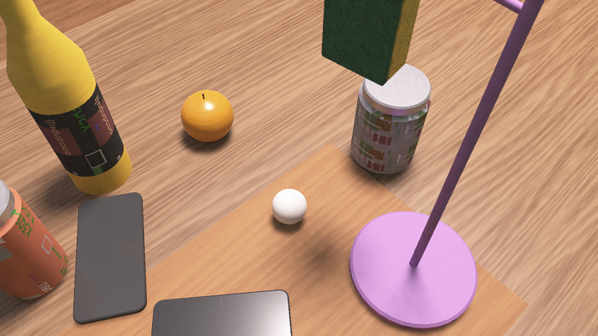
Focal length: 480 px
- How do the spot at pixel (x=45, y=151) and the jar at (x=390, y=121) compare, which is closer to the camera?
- The jar at (x=390, y=121)
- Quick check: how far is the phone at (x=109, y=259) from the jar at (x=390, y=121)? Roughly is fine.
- 36 cm
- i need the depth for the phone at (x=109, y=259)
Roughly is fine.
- 55 cm
